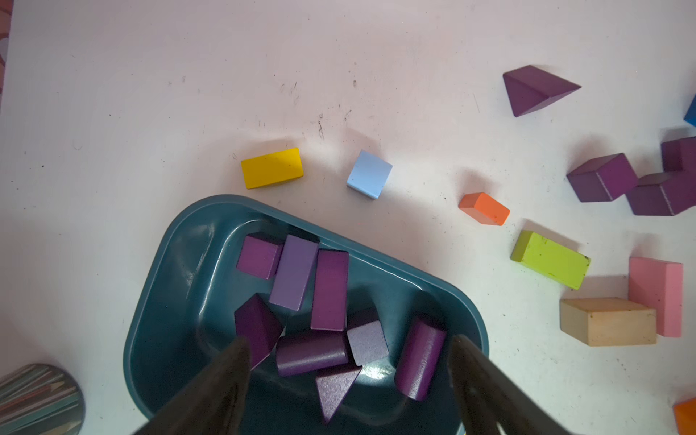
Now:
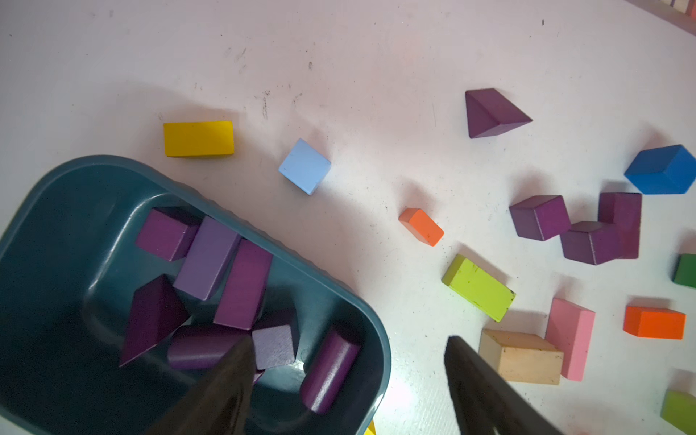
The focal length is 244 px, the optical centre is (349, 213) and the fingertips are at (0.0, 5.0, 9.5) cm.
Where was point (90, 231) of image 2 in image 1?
[200, 264]
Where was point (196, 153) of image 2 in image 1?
[271, 181]
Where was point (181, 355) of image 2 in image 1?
[287, 362]
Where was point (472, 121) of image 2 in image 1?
[515, 101]
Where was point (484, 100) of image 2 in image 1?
[525, 78]
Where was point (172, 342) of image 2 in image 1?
[278, 352]
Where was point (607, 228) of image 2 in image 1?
[678, 177]
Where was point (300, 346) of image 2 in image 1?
[386, 340]
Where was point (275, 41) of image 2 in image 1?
[321, 70]
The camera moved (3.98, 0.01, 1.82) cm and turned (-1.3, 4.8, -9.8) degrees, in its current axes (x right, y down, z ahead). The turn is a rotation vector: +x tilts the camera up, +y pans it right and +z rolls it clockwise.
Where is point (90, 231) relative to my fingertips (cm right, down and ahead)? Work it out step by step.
Match in image 1: (200, 264)
Lens distortion: small
With the camera's turn undone = (200, 264) rotated by (1.3, -4.8, 9.8) degrees = (164, 232)
Parallax in x = 164 − 90 = 74 px
Pixels from centre = 164 − 349 = -185 px
Depth = (focal length × move right − pixels from centre × move ahead) ÷ parallax = (244 × 3.98 − (-185) × 1.82) ÷ 74 = (971.12 − (-336.7)) ÷ 74 = 1307.82 ÷ 74 = 17.7 cm
Right of the camera = (x − centre x) × depth ÷ focal length = (90 − 349) × 17.7 ÷ 244 = -18.8 cm
Down from the camera = (y − centre y) × depth ÷ focal length = (231 − 213) × 17.7 ÷ 244 = 1.3 cm
From the fingertips = (right, down, depth) − fingertips = (-18.8, 1.3, 17.7) − (0.0, 5.0, 9.5) = (-18.8, -3.7, 8.2) cm
Between the fingers? no
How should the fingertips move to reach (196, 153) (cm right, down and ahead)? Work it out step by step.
Match in image 1: (271, 181)
Lens distortion: small
With the camera's turn undone = (271, 181) rotated by (1.3, -4.8, 9.8) degrees = (255, 159)
Parallax in x = 255 − 196 = 59 px
Pixels from centre = 255 − 349 = -94 px
Depth = (focal length × move right − pixels from centre × move ahead) ÷ parallax = (244 × 3.98 − (-94) × 1.82) ÷ 59 = (971.12 − (-171.08)) ÷ 59 = 1142.2 ÷ 59 = 19.4 cm
Right of the camera ≈ -12.2 cm
Down from the camera ≈ -4.4 cm
From the fingertips = (right, down, depth) − fingertips = (-12.2, -4.4, 19.4) − (0.0, 5.0, 9.5) = (-12.2, -9.4, 9.9) cm
Between the fingers? no
